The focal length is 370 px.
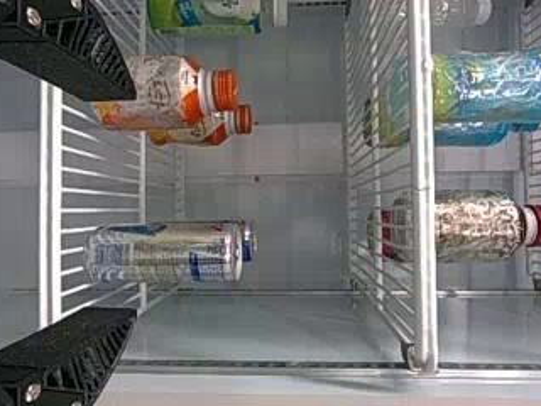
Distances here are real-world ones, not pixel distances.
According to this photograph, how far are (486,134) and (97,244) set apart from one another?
43.8 centimetres

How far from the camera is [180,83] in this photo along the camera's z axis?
1.040 ft

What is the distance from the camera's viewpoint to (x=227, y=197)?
611 mm

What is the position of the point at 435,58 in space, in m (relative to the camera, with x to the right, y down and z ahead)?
(0.143, -0.126, 0.316)

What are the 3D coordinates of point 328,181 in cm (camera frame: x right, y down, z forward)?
(9.5, -3.5, 59.9)

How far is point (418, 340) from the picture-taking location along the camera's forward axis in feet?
0.853

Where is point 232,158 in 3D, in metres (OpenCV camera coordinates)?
(-0.063, -0.074, 0.609)

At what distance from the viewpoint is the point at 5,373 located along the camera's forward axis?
0.109 meters

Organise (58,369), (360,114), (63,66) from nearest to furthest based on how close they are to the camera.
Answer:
(58,369) → (63,66) → (360,114)

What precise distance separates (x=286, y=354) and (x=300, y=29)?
1.687ft

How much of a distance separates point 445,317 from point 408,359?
180mm

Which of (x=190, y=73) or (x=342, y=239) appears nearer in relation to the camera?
(x=190, y=73)

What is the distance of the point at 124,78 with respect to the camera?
6.85 inches

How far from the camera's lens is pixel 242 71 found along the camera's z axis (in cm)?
61.9

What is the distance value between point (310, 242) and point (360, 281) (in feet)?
0.365

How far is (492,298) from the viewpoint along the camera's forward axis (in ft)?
1.744

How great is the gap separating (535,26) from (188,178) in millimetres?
602

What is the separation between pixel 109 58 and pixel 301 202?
1.514 feet

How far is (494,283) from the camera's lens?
0.596 meters

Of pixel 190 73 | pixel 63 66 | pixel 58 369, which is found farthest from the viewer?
pixel 190 73

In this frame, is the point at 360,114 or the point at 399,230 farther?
the point at 360,114

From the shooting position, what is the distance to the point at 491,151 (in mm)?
581

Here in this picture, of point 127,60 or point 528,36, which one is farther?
point 528,36
